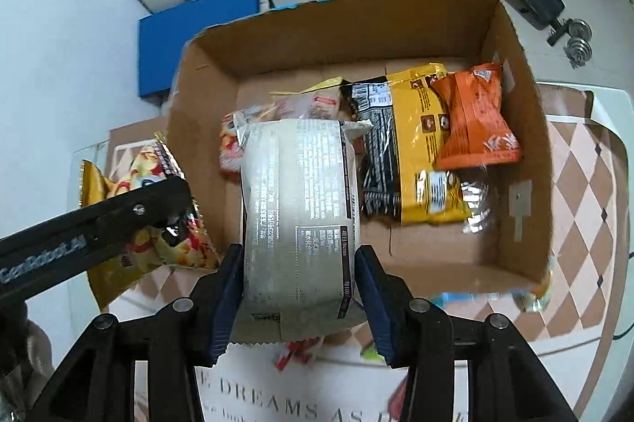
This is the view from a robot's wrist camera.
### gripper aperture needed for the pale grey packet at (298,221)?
5 centimeters.

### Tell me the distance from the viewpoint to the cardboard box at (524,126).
18 centimeters.

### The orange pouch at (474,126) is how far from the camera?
21 centimeters.

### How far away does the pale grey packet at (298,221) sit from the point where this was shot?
12 centimeters.

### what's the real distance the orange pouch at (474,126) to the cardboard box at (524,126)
5 centimeters.

